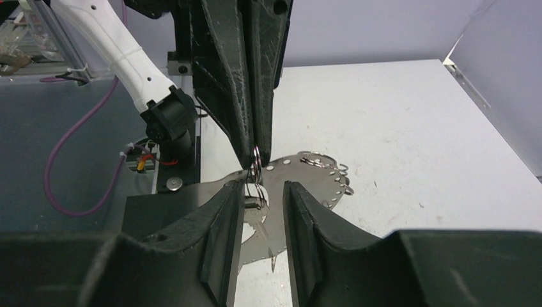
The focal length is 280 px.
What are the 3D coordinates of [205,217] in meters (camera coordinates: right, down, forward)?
(-0.022, 0.022, 0.096)

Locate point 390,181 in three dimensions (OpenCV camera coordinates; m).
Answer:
(0.248, 0.059, 0.562)

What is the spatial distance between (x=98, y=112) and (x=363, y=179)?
61.2 centimetres

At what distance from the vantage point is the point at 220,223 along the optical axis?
9.2 cm

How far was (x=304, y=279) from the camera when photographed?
86mm

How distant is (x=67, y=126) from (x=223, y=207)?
2.197 ft

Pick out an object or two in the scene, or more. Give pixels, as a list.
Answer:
- small key (254, 205)
- keyring (324, 165)

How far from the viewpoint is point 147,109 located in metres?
0.45

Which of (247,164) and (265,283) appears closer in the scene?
(247,164)

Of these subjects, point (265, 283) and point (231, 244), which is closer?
point (231, 244)

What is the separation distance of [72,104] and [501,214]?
3.128 feet

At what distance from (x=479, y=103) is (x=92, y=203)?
37.11 inches

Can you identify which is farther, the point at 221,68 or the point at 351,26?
the point at 351,26

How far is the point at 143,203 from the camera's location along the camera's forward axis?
506mm

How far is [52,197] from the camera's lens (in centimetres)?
50.4

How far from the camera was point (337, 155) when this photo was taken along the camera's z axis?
59.9 centimetres

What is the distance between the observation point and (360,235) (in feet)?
0.25

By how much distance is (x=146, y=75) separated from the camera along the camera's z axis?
444 millimetres
